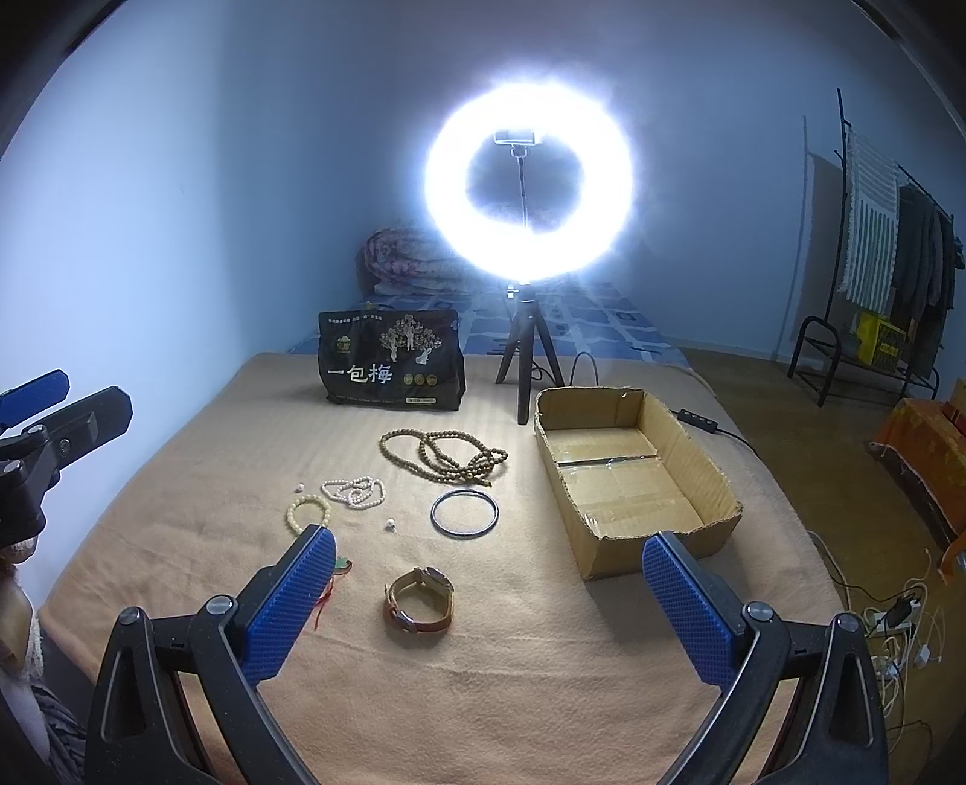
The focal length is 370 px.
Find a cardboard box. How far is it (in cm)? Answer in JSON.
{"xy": [628, 475], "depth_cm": 43.3}
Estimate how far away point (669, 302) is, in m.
1.709
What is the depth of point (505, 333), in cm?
92.7
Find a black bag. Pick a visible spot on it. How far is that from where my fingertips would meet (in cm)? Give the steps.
Where the fingertips would meet: pixel (488, 522), depth: about 12.9 cm
Black bag: pixel (380, 358), depth: about 56.3 cm
Forward = object depth - fingertip depth = 56.3 - 12.9 = 43.4 cm
Right of the fingertips: about -16.6 cm
Down from the fingertips: about -13.3 cm
Straight-line distance = sqrt(forward^2 + right^2 + down^2) = sqrt(43.4^2 + (-16.6)^2 + (-13.3)^2) = 48.3 cm
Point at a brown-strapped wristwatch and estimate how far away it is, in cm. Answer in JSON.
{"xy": [430, 576], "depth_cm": 30.2}
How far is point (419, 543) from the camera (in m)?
0.354
